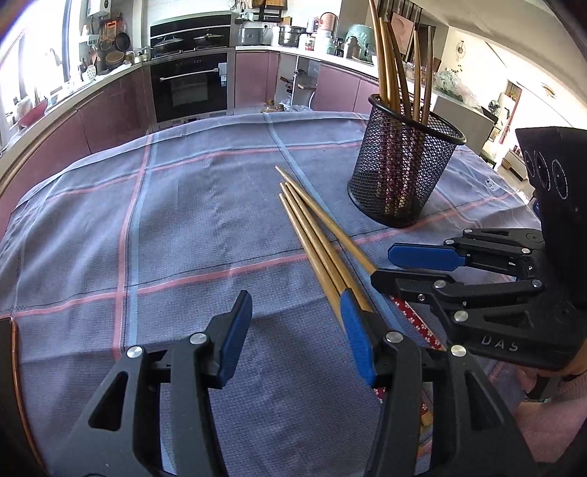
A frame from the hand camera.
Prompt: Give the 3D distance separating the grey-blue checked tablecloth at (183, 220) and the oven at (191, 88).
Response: around 87.6 in

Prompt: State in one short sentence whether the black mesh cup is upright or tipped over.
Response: The black mesh cup is upright.

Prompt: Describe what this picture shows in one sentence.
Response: A black gripper with blue-tipped fingers reaches over a table with a striped blue-grey cloth, where several thin wooden sticks lie near a black mesh cup holding more sticks, with a kitchen in the background.

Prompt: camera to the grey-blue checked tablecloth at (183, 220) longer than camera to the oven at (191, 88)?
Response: no

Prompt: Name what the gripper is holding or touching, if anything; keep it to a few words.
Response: Thin wooden sticks

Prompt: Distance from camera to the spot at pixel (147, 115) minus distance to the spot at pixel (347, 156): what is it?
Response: around 52.9 in

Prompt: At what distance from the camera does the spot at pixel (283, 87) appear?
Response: around 65.1 in

